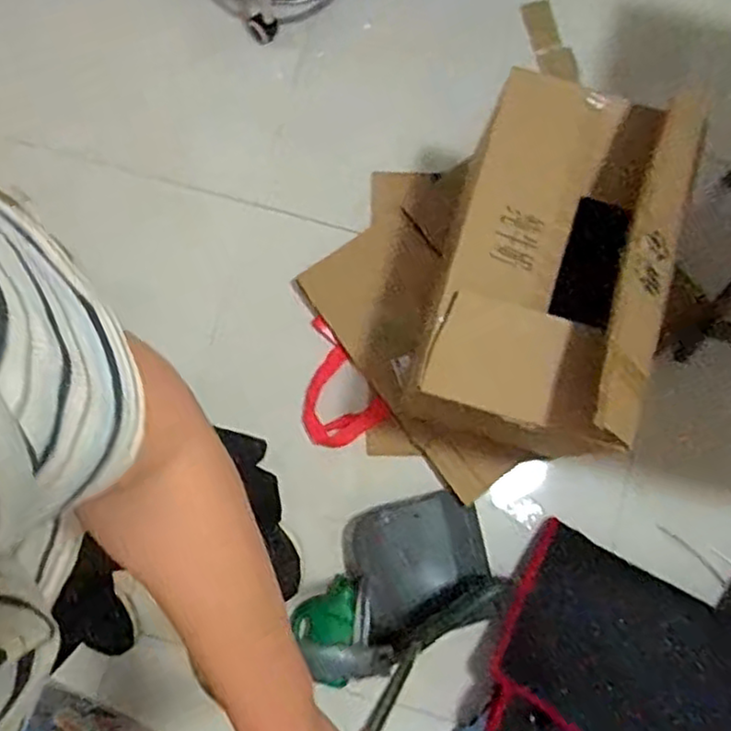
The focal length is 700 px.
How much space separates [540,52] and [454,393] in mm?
792

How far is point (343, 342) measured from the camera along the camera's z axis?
4.112 ft

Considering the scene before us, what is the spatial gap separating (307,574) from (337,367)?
35.9 cm

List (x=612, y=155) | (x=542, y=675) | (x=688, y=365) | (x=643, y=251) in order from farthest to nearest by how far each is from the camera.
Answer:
(x=688, y=365), (x=542, y=675), (x=612, y=155), (x=643, y=251)

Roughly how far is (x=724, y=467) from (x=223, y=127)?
113.2 centimetres

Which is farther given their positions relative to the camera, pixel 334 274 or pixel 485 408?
pixel 334 274

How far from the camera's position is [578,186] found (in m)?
0.971

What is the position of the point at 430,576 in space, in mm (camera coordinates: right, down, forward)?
(110, 358, 1182)

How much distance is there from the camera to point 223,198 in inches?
51.32

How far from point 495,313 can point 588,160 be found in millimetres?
254

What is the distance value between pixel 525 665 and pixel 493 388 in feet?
1.652

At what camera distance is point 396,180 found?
1.304 meters

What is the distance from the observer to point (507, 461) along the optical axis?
121.4 centimetres

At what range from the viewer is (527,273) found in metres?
0.948

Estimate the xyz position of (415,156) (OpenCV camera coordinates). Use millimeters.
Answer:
(95, -393, 1317)

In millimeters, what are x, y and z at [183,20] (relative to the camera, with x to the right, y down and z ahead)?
(-368, -697, 1413)

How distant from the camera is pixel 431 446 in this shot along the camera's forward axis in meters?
1.227

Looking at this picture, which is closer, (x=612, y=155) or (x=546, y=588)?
(x=612, y=155)

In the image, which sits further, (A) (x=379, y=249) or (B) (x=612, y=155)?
(A) (x=379, y=249)

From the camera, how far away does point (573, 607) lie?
115.7 cm

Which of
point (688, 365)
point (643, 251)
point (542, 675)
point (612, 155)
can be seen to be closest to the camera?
point (643, 251)

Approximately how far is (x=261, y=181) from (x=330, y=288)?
0.811 feet

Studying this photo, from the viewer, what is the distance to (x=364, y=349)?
49.02 inches
